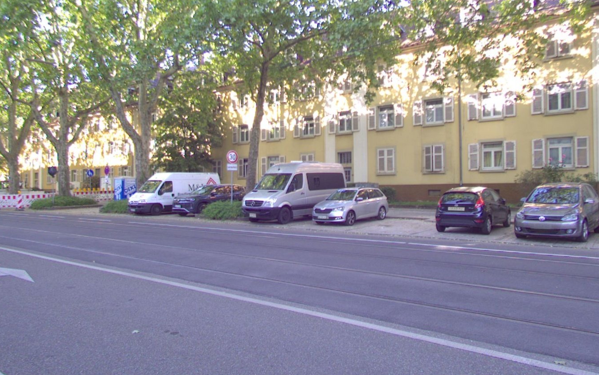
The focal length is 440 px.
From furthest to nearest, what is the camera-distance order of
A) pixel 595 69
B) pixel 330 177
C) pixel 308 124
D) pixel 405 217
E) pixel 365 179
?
pixel 308 124 > pixel 365 179 > pixel 595 69 > pixel 330 177 > pixel 405 217

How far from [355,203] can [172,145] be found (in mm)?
26860

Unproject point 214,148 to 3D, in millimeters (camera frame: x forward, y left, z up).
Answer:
(37528, 7195, 3196)

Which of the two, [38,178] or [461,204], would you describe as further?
[38,178]

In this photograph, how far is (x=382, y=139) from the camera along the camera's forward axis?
30.3 metres

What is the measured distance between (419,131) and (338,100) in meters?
6.73

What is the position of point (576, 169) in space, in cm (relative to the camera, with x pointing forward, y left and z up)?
(2340, -1453, 94)

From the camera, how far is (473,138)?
26.7 meters

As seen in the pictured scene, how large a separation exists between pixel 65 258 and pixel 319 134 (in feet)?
84.1

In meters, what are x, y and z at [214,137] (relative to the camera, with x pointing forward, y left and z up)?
(37.90, 7.27, 4.16)

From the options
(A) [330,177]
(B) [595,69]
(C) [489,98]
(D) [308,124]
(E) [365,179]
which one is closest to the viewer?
(A) [330,177]

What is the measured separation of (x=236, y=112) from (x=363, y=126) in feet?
42.6

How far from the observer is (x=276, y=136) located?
3670 cm

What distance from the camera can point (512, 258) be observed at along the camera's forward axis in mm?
8820

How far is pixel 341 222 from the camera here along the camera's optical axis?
1730 cm

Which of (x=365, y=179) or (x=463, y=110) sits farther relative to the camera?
(x=365, y=179)

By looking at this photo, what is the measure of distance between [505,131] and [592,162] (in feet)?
14.9

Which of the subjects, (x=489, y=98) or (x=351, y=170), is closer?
(x=489, y=98)

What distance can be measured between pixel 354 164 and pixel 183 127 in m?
16.3

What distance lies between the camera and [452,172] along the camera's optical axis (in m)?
27.5

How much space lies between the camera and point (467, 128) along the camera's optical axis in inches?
1057

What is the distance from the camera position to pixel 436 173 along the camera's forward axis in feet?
92.0

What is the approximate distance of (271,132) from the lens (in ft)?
122
